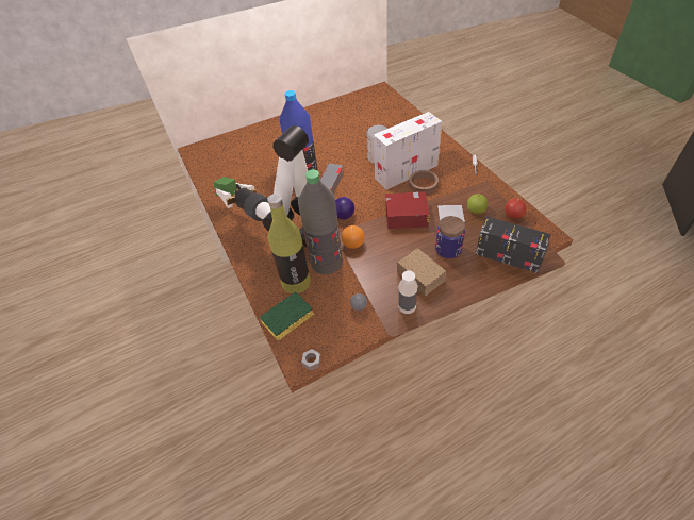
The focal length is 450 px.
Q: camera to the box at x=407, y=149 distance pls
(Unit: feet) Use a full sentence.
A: In camera coordinates, the box at x=407, y=149 has a depth of 4.4 feet.
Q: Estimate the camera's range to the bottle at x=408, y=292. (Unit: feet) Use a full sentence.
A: Relative to the camera, the bottle at x=408, y=292 sits at a depth of 3.5 feet.
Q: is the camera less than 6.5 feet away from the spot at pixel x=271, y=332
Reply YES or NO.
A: YES
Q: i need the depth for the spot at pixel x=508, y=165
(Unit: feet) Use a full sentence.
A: Relative to the camera, the spot at pixel x=508, y=165 sits at a depth of 8.0 feet.
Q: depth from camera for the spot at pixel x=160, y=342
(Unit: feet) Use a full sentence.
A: The estimated depth of the spot at pixel x=160, y=342 from the camera is 6.2 feet.
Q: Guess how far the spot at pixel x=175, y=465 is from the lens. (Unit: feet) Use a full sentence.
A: The depth of the spot at pixel x=175, y=465 is 5.2 feet.
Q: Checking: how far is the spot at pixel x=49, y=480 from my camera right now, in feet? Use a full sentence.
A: The spot at pixel x=49, y=480 is at a depth of 5.2 feet.
